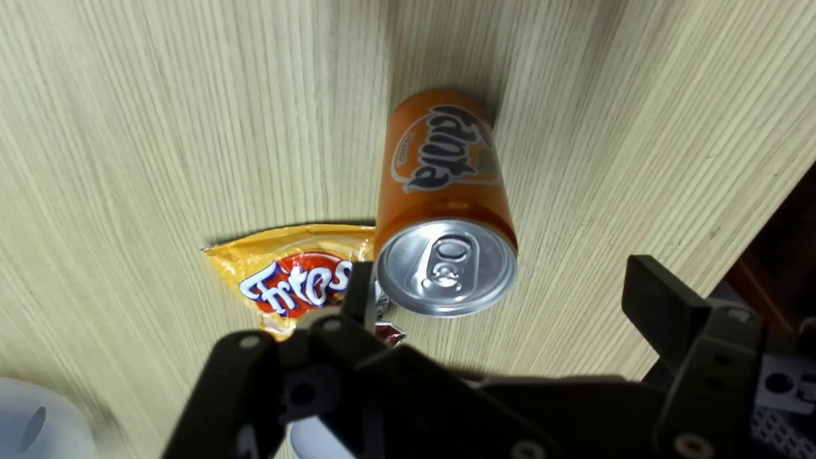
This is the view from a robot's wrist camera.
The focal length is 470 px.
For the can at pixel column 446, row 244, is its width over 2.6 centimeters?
yes

